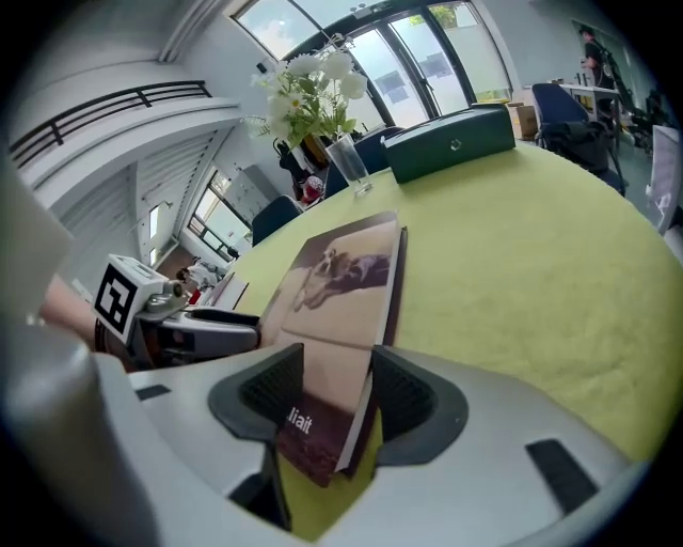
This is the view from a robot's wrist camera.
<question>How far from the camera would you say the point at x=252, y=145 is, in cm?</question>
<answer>241.7 centimeters</answer>
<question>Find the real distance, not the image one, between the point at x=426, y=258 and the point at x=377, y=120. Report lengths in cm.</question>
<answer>323.9 centimeters</answer>
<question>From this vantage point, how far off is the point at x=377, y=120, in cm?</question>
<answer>214.0 centimeters</answer>
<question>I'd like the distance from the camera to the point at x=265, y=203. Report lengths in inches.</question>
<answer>114.3 inches</answer>
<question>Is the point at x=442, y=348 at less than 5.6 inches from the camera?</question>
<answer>yes</answer>
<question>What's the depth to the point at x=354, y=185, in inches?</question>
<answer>13.7 inches</answer>
